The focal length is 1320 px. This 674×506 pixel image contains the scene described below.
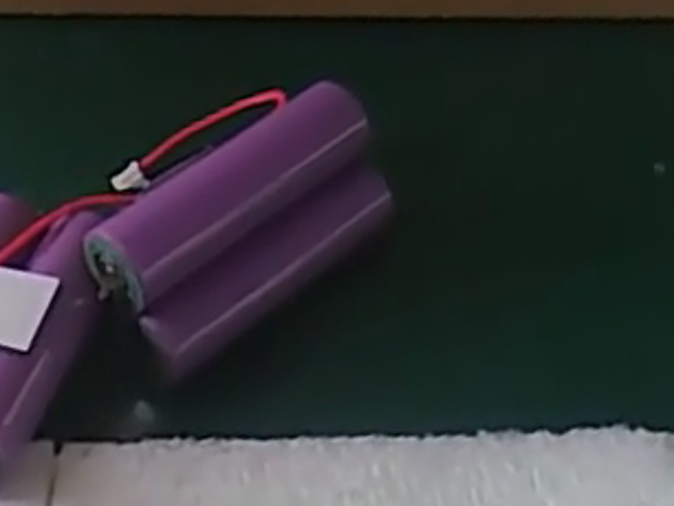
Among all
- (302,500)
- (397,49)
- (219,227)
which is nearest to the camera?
(302,500)

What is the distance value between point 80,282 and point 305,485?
61 mm

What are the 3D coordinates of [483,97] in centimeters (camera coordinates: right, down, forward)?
(3.7, -3.9, 33.6)

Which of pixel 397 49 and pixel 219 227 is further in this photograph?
pixel 397 49

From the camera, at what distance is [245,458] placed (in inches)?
9.70

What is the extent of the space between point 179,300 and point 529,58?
0.440ft

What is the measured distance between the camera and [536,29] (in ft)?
1.161

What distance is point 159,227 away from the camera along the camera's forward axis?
25.5 cm

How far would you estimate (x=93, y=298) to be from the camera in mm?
262

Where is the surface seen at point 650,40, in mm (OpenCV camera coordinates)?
(82, -56, 355)

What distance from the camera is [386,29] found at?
1.138ft

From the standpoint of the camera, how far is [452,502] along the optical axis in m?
0.240

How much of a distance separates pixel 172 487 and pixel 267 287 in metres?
0.052

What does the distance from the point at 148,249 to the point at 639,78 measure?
0.502 feet

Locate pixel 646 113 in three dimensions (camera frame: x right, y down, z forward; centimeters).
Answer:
(7.7, -3.5, 33.6)

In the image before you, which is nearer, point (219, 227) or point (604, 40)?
point (219, 227)

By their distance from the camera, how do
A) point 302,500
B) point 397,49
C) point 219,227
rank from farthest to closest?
point 397,49 > point 219,227 > point 302,500

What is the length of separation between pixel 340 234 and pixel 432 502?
6.9 cm

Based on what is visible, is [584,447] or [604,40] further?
[604,40]

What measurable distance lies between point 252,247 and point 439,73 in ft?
0.293

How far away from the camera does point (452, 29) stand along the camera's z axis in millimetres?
350

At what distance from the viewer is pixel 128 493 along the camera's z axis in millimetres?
239

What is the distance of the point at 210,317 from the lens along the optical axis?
10.46 inches
